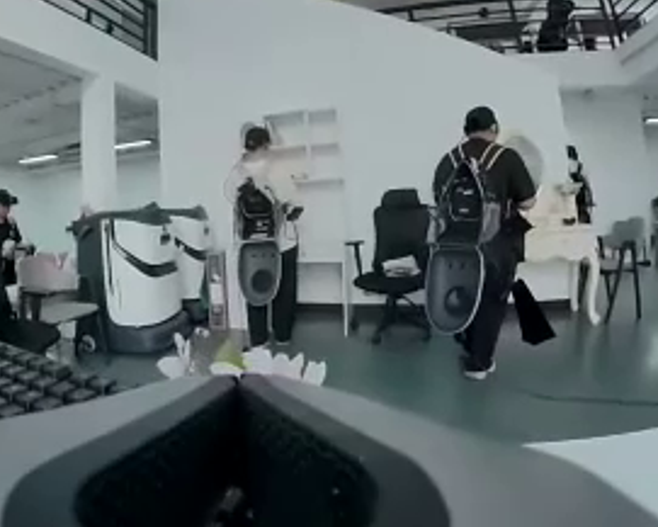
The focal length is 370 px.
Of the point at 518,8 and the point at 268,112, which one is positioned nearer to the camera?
the point at 268,112

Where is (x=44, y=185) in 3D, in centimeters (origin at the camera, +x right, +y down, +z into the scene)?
(-462.3, -115.0, 475.0)

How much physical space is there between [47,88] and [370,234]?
3465 mm

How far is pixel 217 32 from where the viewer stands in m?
2.958

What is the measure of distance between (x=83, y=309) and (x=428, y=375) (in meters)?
2.123

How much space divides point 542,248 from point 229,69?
3087 millimetres

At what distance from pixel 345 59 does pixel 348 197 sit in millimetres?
1212

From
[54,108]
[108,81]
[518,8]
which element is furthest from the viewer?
[518,8]

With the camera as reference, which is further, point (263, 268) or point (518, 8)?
point (518, 8)

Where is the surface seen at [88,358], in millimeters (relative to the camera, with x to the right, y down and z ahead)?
(-1586, 712, 2156)

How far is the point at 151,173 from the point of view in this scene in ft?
16.224

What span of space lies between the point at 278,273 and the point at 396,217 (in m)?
1.091

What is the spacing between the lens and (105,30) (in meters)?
2.661

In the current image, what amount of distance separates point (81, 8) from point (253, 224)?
2.628 meters

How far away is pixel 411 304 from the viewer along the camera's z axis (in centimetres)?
305.4

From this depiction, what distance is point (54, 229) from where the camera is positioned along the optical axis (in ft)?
15.940

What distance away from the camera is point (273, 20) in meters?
2.891

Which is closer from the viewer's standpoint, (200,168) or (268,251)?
(268,251)

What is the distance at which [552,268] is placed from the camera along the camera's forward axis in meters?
3.043

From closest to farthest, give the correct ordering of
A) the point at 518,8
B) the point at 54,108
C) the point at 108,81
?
1. the point at 108,81
2. the point at 54,108
3. the point at 518,8

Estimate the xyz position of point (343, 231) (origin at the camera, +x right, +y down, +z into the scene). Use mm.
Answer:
(127, -262, 3125)

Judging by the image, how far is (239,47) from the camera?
296.0cm

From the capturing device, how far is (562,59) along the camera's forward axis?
136.50 inches
